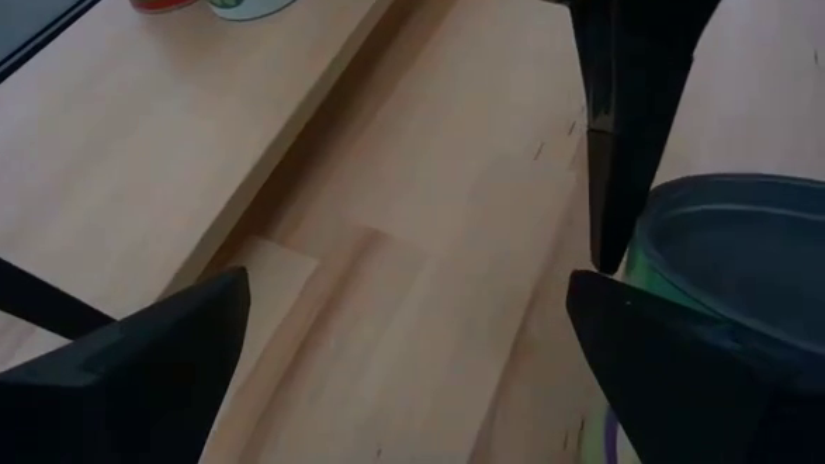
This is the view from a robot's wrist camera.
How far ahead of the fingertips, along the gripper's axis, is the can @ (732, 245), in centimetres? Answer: 0.7
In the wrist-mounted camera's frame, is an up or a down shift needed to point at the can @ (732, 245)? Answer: up
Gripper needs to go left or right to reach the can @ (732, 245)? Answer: right
